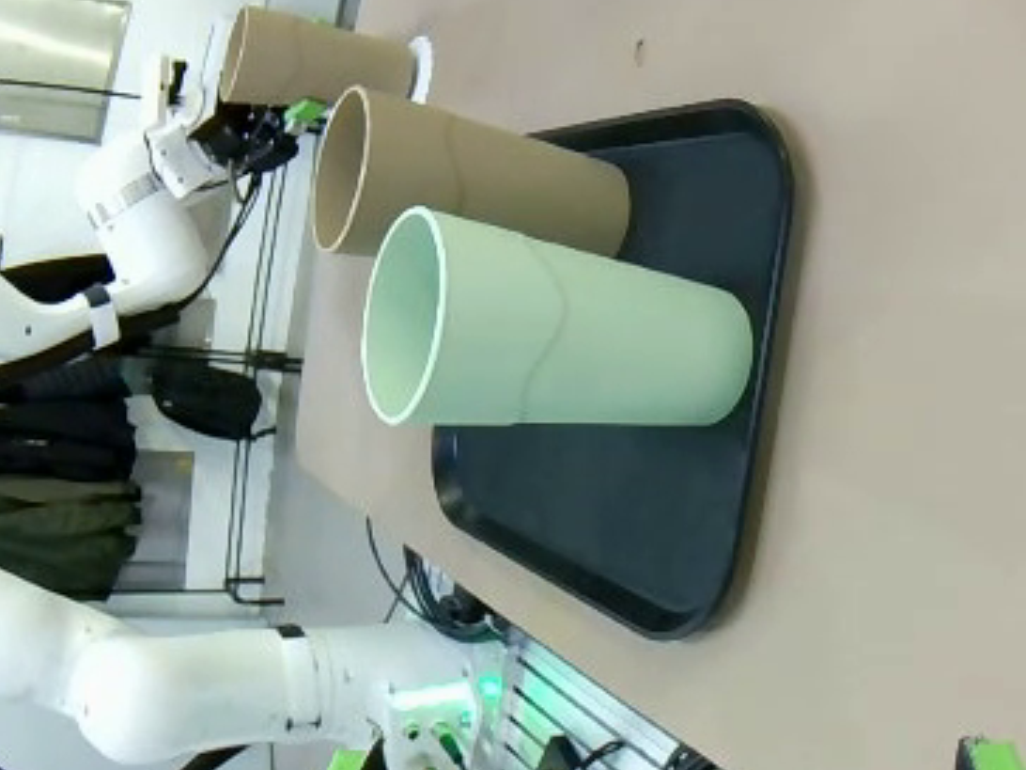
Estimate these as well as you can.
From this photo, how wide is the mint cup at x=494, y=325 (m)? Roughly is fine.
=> Around 0.07 meters.
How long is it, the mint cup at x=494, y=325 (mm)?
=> Around 171 millimeters.
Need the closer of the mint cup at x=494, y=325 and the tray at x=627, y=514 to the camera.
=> The mint cup.
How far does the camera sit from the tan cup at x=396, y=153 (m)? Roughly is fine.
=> Around 0.46 meters.
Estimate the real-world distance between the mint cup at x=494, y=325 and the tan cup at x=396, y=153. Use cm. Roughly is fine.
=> Around 14 centimeters.
